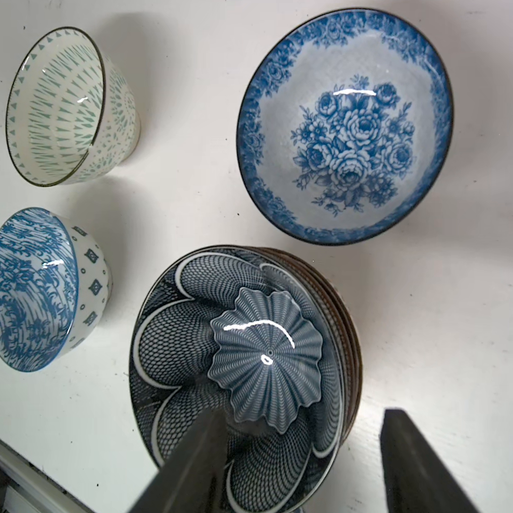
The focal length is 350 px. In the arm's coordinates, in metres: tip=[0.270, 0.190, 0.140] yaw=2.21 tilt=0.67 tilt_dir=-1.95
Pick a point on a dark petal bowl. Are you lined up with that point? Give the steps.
Dark petal bowl: pixel (264, 345)
Spot straight below the gripper: (342, 378)
Offset right in the image: about -0.056 m
Offset up in the image: about -0.001 m
Image right, in the arm's axes = (cos(yaw), sin(yaw)) = (cos(2.21), sin(2.21)) = (-0.597, 0.803)
Image up, in the arm's axes = (-sin(yaw), cos(yaw)) = (-0.803, -0.597)
Move = offset right * image right + offset up * image up = -0.056 * (-0.597, 0.803) + (-0.001) * (-0.803, -0.597) = (0.034, -0.044) m
Target = tip + move = (0.270, 0.190) + (0.034, -0.044) = (0.304, 0.146) m
Length of the move = sqrt(0.034^2 + (-0.044)^2) = 0.056 m
Lined up (within 0.02 m)? 0.056 >= 0.02, so no
